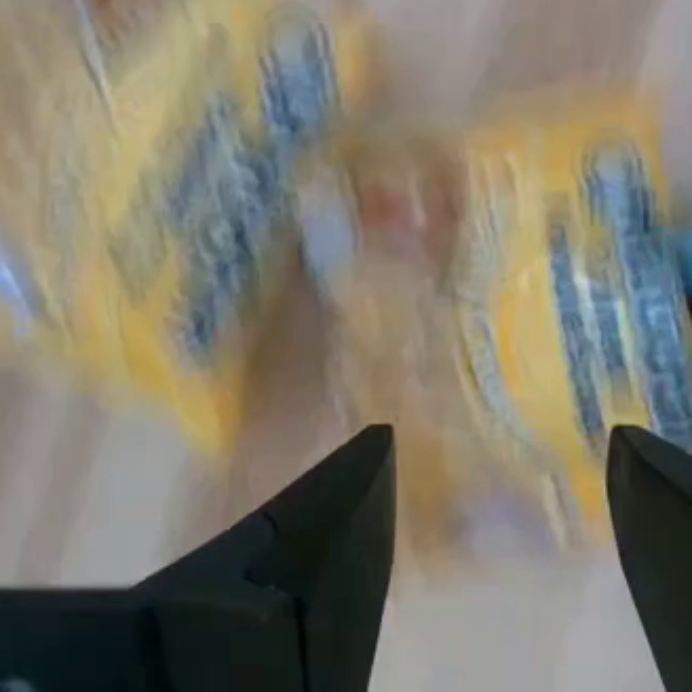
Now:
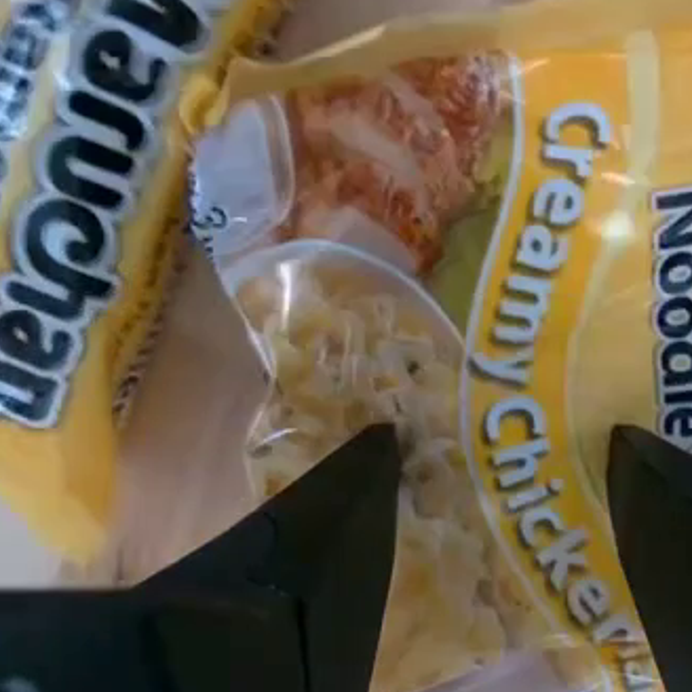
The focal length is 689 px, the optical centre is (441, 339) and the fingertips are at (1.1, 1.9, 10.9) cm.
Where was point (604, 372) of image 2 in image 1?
[527, 301]
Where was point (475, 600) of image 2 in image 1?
[473, 472]
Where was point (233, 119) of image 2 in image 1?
[320, 174]
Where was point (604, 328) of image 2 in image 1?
[525, 276]
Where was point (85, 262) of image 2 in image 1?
[233, 243]
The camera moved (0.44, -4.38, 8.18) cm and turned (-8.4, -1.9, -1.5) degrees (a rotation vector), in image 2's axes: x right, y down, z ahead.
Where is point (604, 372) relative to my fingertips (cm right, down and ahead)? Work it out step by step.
Match in image 1: (527, 301)
Lens distortion: small
Without the rotation = (527, 301) rotated by (8.4, 1.9, 1.5) degrees = (555, 200)
Parallax in y = 200 - 372 = -172 px
Pixels from centre = 200 - 339 = -139 px
Depth = (focal length · move down - pixels from centre · move ahead) / parallax = (689 · (-4.38) - (-139) · 8.18) / (-172) = (-3017.82 - (-1137.02)) / (-172) = -1880.8 / (-172) = 10.9 cm
Right of the camera = (x - centre x) · depth / focal length = (604 - 441) · 10.9 / 689 = 2.6 cm
Down from the camera = (y - centre y) · depth / focal length = (372 - 339) · 10.9 / 689 = 0.5 cm
Offset = (right, down, depth) - fingertips = (2.6, 0.5, 10.9) - (1.1, 1.9, 10.9) = (1.5, -1.4, 0.0) cm
Is that point where the fingertips would close? maybe
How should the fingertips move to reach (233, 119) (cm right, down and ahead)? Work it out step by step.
Match in image 1: (320, 174)
Lens distortion: small
Without the rotation = (320, 174) rotated by (8.4, 1.9, 1.5) degrees = (344, 61)
Parallax in x = 344 - 233 = 111 px
Pixels from centre = 344 - 441 = -97 px
Depth = (focal length · move right - pixels from centre · move ahead) / parallax = (689 · 0.44 - (-97) · 8.18) / 111 = (303.16 - (-793.46)) / 111 = 1096.62 / 111 = 9.9 cm
Right of the camera = (x - centre x) · depth / focal length = (233 - 441) · 9.9 / 689 = -3.0 cm
Down from the camera = (y - centre y) · depth / focal length = (119 - 339) · 9.9 / 689 = -3.2 cm
Offset = (right, down, depth) - fingertips = (-3.0, -3.2, 9.9) - (1.1, 1.9, 10.9) = (-4.1, -5.1, -1.0) cm
Is that point where the fingertips would close? no
